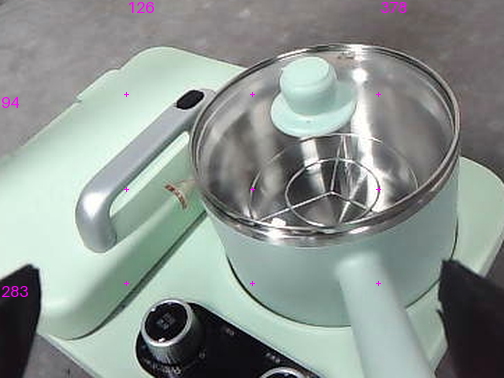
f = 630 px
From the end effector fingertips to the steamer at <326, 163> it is 26.9 centimetres.
